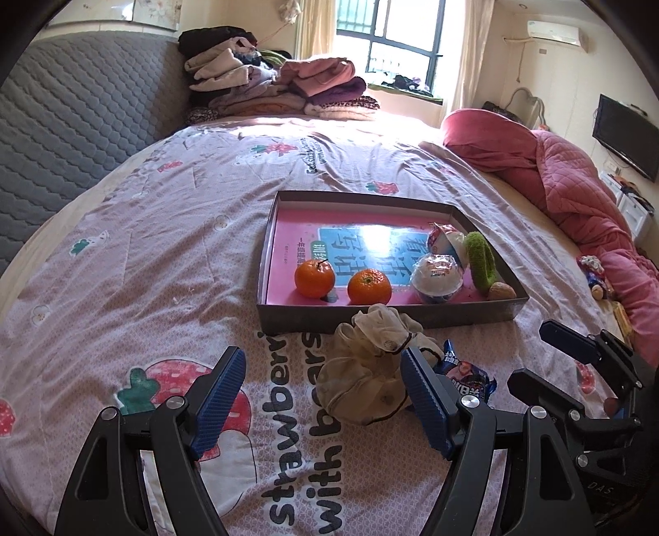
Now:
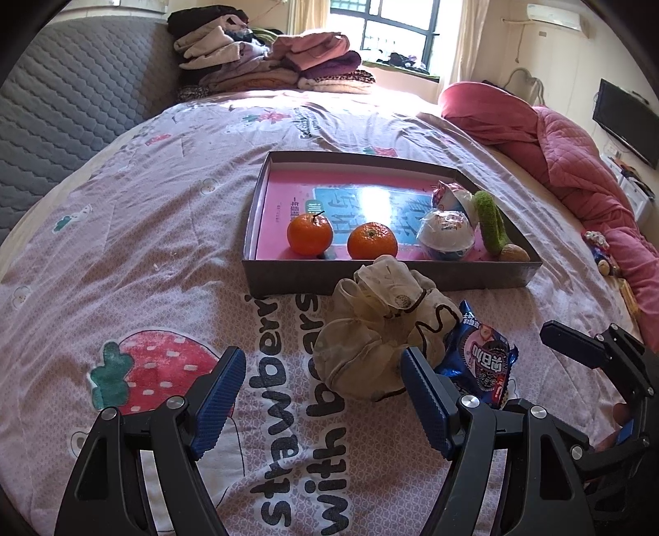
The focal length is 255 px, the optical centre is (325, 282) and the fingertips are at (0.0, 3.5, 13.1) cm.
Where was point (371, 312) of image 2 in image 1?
[364, 352]
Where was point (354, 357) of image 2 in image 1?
[349, 389]
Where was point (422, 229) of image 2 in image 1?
[415, 273]
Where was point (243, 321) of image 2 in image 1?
[256, 355]
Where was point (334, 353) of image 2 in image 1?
[332, 386]
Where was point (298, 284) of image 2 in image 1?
[304, 324]
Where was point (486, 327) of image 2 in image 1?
[465, 364]
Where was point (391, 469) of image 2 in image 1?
[378, 481]
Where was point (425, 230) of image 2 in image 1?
[417, 275]
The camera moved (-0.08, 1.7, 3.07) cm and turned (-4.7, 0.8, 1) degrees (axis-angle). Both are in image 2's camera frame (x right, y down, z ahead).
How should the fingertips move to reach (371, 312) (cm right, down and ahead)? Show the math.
Match in image 1: (364, 352)
Lens distortion: too large to triangulate
Estimated depth ~ 14.4 cm
Right of the camera = (x - centre x) * depth / focal length = (371 - 325) * 14.4 / 255 = 2.6 cm
Down from the camera = (y - centre y) * depth / focal length = (312 - 282) * 14.4 / 255 = 1.7 cm
From the fingertips = (right, down, depth) - fingertips = (2.6, 1.7, 14.4) - (0.0, 3.5, 13.1) = (2.6, -1.8, 1.3) cm
Between the fingers? no
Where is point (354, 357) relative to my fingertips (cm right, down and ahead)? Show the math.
Match in image 1: (349, 389)
Lens distortion: small
Corrected for the turn = (349, 389) rotated by (4.7, -0.8, -1) degrees = (346, 365)
Shift in x = 346 - 354 = -8 px, too small to triangulate
Estimated depth ~ 13.1 cm
Right of the camera = (x - centre x) * depth / focal length = (354 - 325) * 13.1 / 255 = 1.5 cm
Down from the camera = (y - centre y) * depth / focal length = (357 - 282) * 13.1 / 255 = 3.9 cm
From the fingertips = (right, down, depth) - fingertips = (1.5, 3.9, 13.1) - (0.0, 3.5, 13.1) = (1.5, 0.4, 0.0) cm
Between the fingers? yes
